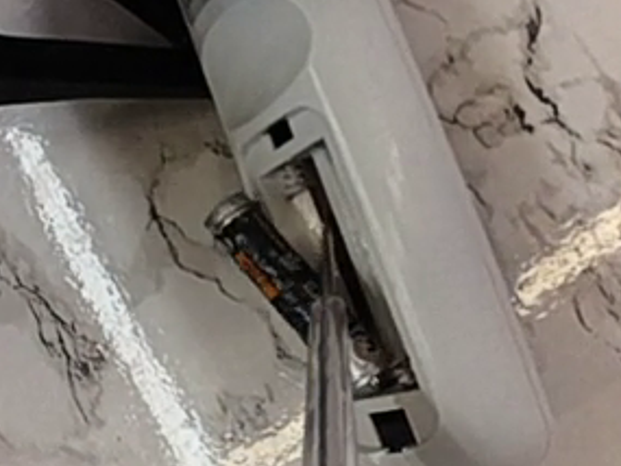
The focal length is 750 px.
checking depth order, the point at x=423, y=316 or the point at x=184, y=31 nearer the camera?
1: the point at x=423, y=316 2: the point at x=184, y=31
1
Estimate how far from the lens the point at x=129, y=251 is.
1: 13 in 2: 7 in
2
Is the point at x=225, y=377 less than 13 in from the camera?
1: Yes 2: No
1
